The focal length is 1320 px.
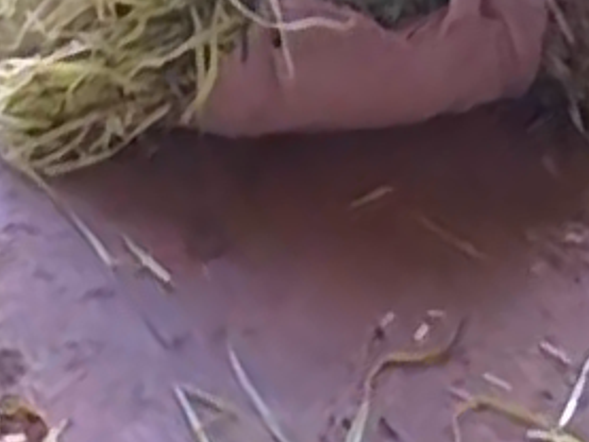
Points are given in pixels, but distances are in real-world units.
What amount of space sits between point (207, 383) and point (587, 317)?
0.392m

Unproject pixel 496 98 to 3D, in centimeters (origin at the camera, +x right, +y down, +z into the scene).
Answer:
(22.6, -13.7, 147.6)

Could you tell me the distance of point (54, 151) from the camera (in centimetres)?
136.4

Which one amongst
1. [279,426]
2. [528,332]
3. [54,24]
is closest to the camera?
[279,426]

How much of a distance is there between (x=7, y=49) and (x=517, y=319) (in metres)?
0.614

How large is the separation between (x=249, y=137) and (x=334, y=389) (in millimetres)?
350

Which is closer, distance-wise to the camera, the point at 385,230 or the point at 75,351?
the point at 75,351

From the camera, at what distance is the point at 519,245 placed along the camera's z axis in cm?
136.7

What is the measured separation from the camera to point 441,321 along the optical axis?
122.2 centimetres

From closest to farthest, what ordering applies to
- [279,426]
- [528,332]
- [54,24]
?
[279,426], [528,332], [54,24]

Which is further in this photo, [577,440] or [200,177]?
[200,177]

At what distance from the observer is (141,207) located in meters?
1.382

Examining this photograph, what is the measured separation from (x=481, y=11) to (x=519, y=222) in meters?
0.232

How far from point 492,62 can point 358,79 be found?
0.209 metres

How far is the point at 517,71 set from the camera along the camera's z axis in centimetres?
147.9

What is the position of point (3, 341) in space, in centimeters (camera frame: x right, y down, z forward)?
(-24.6, 10.1, 111.8)

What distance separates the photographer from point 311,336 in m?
1.191

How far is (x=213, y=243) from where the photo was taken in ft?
4.574

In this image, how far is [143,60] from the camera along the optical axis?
1.313m

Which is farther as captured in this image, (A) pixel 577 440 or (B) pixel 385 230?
(B) pixel 385 230

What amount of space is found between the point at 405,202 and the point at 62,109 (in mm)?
365

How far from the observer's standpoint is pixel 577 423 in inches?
45.09

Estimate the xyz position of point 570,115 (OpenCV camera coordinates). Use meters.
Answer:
(0.320, -0.122, 1.528)
